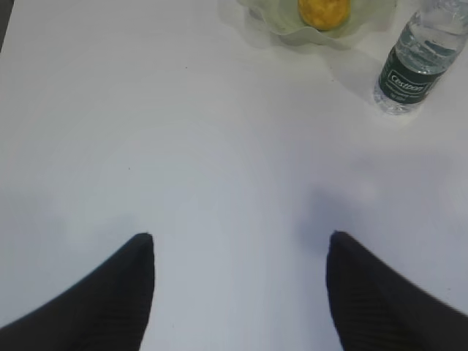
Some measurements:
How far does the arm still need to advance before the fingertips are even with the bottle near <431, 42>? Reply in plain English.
In the pointing direction, the distance still to close between the jaws and the bottle near <431, 42> is 26.4 centimeters.
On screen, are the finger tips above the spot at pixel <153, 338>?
Yes.
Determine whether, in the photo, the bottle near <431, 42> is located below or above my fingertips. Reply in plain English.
The bottle near <431, 42> appears above the fingertips in the photo.
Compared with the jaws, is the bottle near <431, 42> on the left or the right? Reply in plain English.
Compared with the jaws, the bottle near <431, 42> is off to the right.
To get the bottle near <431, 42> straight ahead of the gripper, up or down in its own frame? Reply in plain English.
In the gripper's frame, pointing straight at the bottle near <431, 42> requires the gripper to move up.
